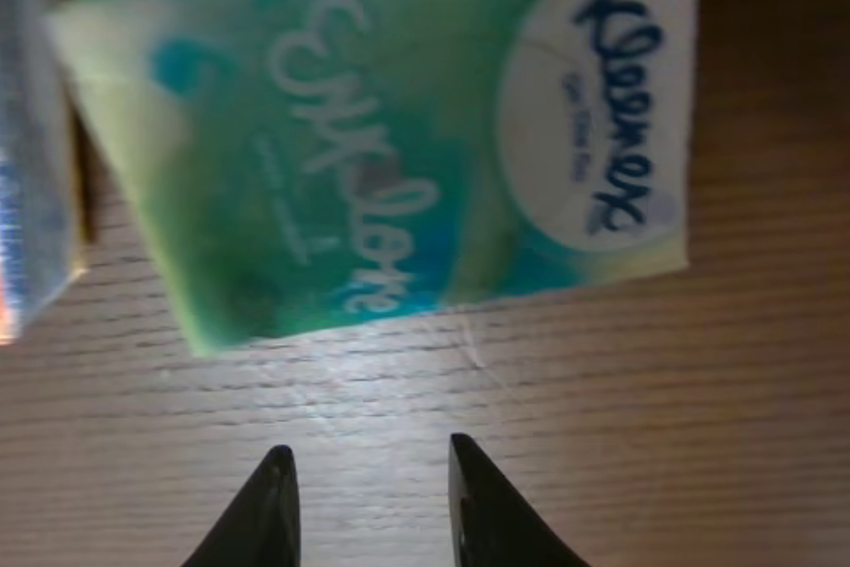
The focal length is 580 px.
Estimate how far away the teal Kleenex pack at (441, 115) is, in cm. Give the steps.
Physical span ≈ 7.0 cm
Opposite edges: (116, 172), (694, 71)
Apparent span = √((694 − 116)² + (172 − 71)²) = 587 px
Distance = focal length × physical span / apparent span = 580 × 7.0 / 587 = 6.9 cm
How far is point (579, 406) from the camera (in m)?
0.12
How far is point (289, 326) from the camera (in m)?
0.08
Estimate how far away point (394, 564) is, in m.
0.15
